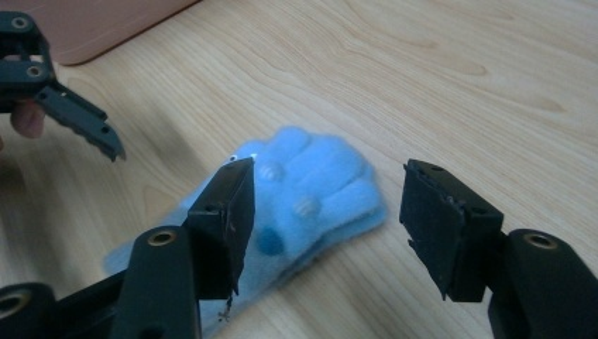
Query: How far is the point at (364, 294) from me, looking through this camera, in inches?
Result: 6.0
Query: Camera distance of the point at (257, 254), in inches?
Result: 5.9
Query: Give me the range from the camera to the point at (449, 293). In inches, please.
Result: 3.0
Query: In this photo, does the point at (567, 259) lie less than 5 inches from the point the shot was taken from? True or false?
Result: true
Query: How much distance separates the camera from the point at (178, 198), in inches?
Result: 7.5
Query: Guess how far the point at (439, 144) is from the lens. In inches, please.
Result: 7.4
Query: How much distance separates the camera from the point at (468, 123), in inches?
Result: 7.6
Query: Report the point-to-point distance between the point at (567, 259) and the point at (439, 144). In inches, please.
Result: 5.3
